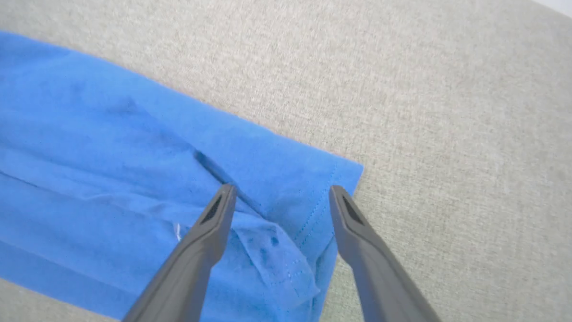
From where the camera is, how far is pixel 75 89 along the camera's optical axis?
154 mm

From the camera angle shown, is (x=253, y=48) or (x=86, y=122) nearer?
(x=86, y=122)

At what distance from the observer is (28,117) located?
0.150 metres

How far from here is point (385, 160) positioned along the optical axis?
0.544 ft

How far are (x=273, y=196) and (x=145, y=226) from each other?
0.270ft

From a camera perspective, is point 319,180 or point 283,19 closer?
point 319,180

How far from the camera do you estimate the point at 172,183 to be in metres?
0.147

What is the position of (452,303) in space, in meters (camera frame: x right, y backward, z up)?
(0.106, -0.148, -0.091)

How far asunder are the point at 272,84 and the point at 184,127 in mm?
69

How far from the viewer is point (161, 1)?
0.631 ft

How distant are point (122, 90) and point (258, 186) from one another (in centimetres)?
11.1

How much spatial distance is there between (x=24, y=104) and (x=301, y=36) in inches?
8.11

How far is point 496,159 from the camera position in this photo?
176 millimetres

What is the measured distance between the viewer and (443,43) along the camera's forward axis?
0.206 m

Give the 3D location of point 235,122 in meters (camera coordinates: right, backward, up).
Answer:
(-0.033, -0.156, 0.025)

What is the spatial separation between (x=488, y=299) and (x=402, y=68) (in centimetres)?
17.5

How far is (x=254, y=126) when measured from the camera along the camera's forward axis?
158 millimetres

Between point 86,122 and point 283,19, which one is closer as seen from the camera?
point 86,122

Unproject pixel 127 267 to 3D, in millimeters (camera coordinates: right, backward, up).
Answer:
(-96, -140, -65)

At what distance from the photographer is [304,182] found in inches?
5.94

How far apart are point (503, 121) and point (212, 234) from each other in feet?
0.770
